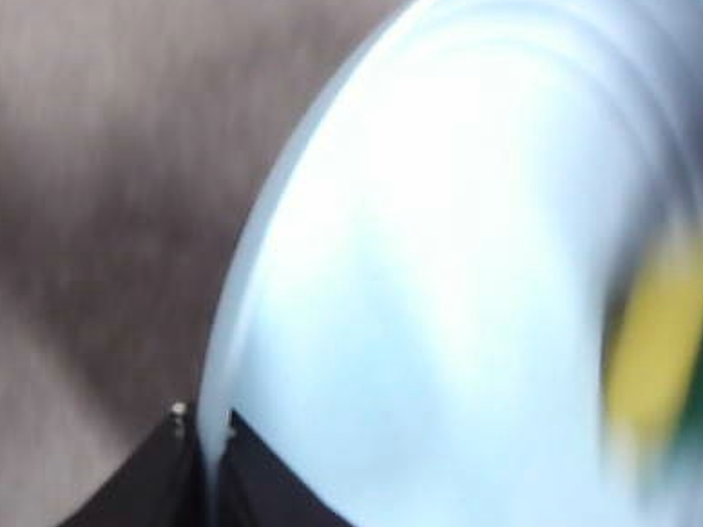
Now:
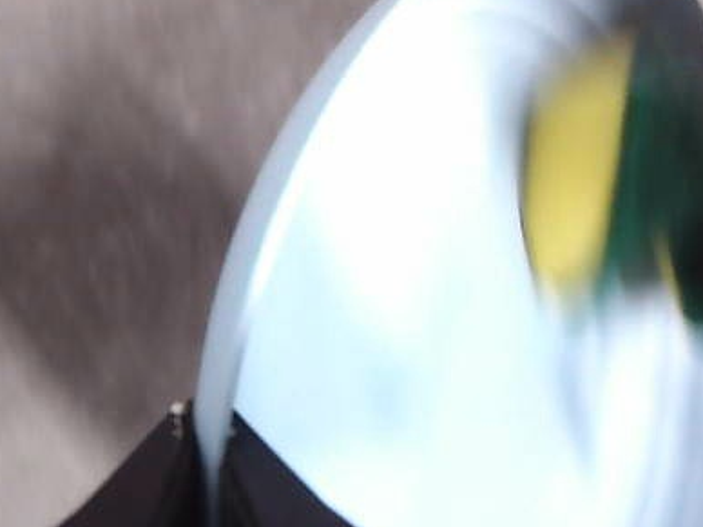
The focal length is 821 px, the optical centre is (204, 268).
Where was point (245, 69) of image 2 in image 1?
hidden
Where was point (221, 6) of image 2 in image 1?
hidden
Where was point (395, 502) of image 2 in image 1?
out of view
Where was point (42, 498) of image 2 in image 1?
out of view
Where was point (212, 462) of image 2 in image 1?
on the gripper
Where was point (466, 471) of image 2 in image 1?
out of view
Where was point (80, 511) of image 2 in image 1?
on the gripper
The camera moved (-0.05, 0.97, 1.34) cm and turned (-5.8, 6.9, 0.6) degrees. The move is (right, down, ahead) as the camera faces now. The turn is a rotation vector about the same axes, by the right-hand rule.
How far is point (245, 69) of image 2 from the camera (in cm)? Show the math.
Same point in image 1: hidden, so can't triangulate
Estimated depth ≈ 28.5 cm
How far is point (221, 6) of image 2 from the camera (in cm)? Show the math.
Same point in image 1: hidden, so can't triangulate
Estimated depth ≈ 28.8 cm
